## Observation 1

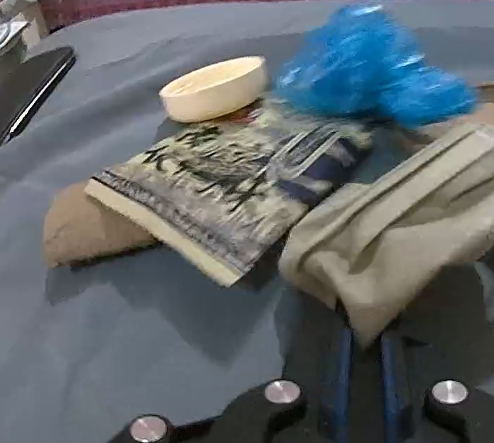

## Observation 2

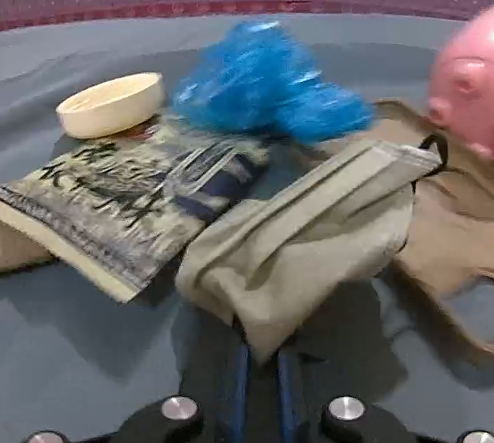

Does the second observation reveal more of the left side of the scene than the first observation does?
No
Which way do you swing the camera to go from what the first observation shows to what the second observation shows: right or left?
Right
